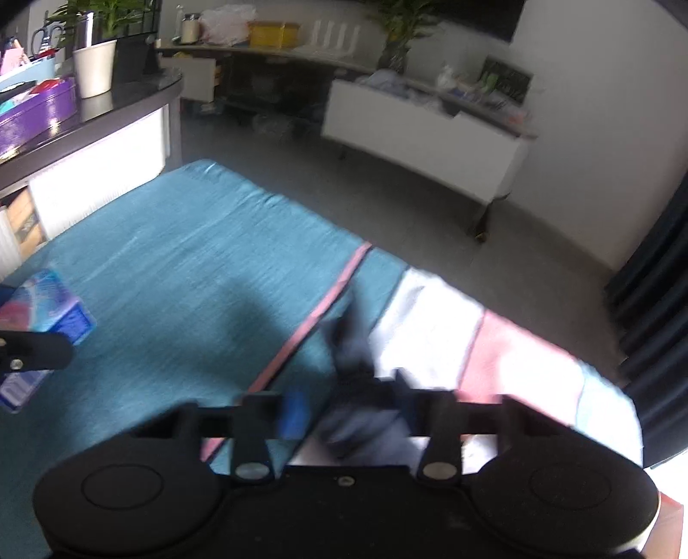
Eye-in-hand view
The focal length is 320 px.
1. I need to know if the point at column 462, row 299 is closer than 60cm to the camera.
Yes.
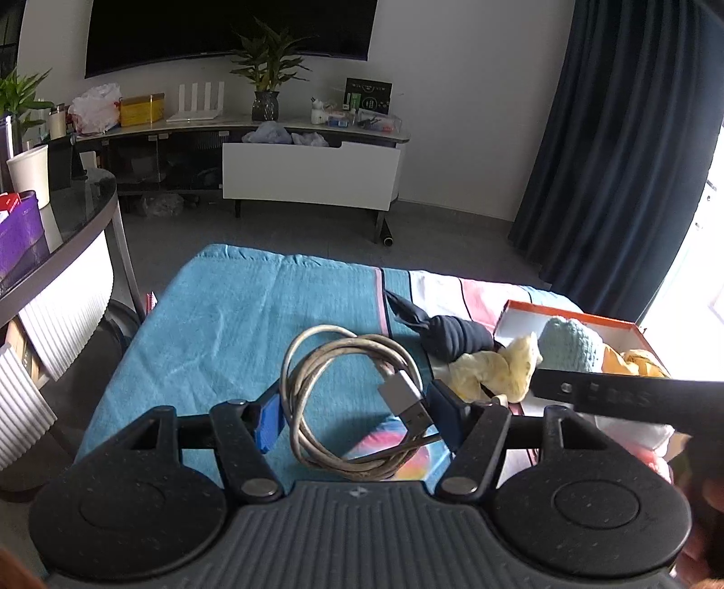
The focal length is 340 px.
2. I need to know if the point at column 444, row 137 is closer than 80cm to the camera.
No.
